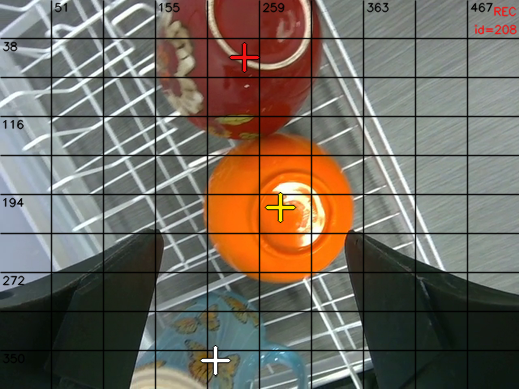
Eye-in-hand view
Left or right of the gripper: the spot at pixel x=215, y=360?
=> Left.
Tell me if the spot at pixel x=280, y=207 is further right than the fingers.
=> Yes.
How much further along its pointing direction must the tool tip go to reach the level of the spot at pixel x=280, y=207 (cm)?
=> 4.0 centimeters.
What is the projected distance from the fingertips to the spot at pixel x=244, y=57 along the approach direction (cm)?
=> 8.2 centimeters.
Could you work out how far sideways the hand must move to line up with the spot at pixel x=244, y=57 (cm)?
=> Left 0.4 centimeters.
